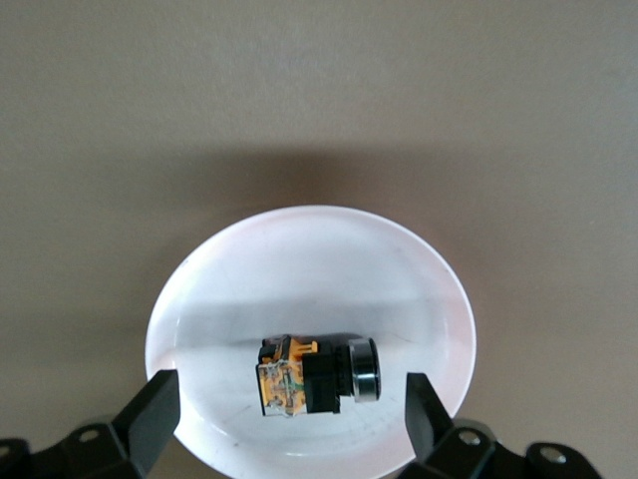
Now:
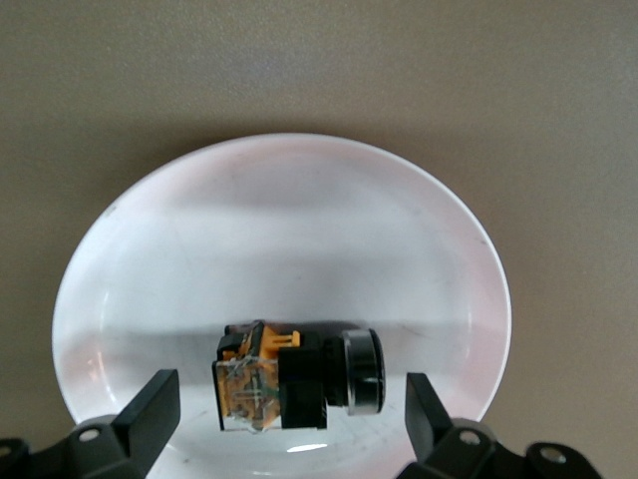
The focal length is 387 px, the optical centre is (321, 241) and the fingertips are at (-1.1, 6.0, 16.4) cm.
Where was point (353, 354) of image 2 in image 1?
[356, 357]
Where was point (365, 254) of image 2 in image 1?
[362, 283]
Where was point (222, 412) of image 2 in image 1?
[264, 402]
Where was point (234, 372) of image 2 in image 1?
[271, 372]
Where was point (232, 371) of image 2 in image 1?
[270, 371]
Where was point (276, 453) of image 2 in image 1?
[304, 436]
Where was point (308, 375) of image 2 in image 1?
[324, 373]
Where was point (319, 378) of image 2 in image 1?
[332, 375]
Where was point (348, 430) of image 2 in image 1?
[358, 416]
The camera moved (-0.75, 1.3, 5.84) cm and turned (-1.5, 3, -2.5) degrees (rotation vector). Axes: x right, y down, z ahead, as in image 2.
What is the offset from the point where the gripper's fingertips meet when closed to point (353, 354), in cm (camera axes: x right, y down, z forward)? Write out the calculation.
Same point in image 1: (356, 357)
Lens distortion: small
With the camera's turn undone = (356, 357) rotated by (1.5, -3, 2.5) degrees = (331, 347)
Shift in x = 331 - 353 = -22 px
Pixels from centre = 331 - 321 = 10 px
Depth = (focal length · move right - pixels from centre · move ahead) / shift = (387 · (-0.75) - 10 · 5.84) / (-22) = (-290.25 - 58.4) / (-22) = -348.65 / (-22) = 15.8 cm
Right of the camera = (x - centre x) · depth / focal length = (353 - 321) · 15.8 / 387 = 1.3 cm
Down from the camera = (y - centre y) · depth / focal length = (354 - 241) · 15.8 / 387 = 4.6 cm
From the fingertips = (right, down, depth) - fingertips = (1.3, 4.6, 15.8) - (-1.1, 6.0, 16.4) = (2.4, -1.4, -0.6) cm
Is that point where the fingertips would close? maybe
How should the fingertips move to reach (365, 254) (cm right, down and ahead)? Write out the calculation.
Same point in image 1: (362, 283)
Lens distortion: small
With the camera's turn undone = (362, 283) rotated by (1.5, -3, 2.5) degrees = (340, 274)
Shift in x = 340 - 365 = -25 px
Pixels from centre = 340 - 321 = 19 px
Depth = (focal length · move right - pixels from centre · move ahead) / shift = (387 · (-0.75) - 19 · 5.84) / (-25) = (-290.25 - 110.96) / (-25) = -401.21 / (-25) = 16.0 cm
Right of the camera = (x - centre x) · depth / focal length = (365 - 321) · 16.0 / 387 = 1.8 cm
Down from the camera = (y - centre y) · depth / focal length = (254 - 241) · 16.0 / 387 = 0.5 cm
From the fingertips = (right, down, depth) - fingertips = (1.8, 0.5, 16.0) - (-1.1, 6.0, 16.4) = (2.9, -5.5, -0.4) cm
Is that point where the fingertips would close? no
